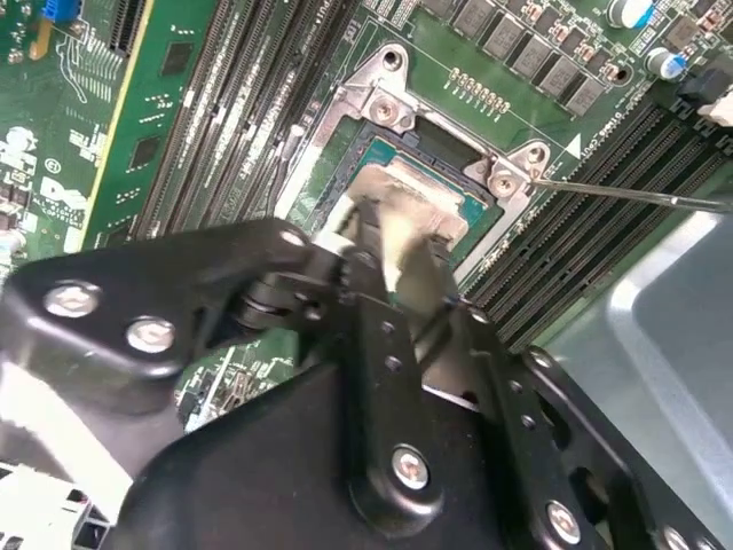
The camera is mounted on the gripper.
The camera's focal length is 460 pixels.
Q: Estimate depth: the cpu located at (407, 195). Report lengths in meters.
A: Roughly 0.150 meters.
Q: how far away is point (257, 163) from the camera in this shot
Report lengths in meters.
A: The camera is 0.151 meters from point (257, 163).
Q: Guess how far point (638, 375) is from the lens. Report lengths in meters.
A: I'd say 0.155 meters.
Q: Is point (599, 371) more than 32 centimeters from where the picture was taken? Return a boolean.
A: False
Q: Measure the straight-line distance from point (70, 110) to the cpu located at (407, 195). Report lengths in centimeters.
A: Approximately 11.1 centimeters.
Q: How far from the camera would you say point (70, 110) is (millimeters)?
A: It's about 144 millimeters away.
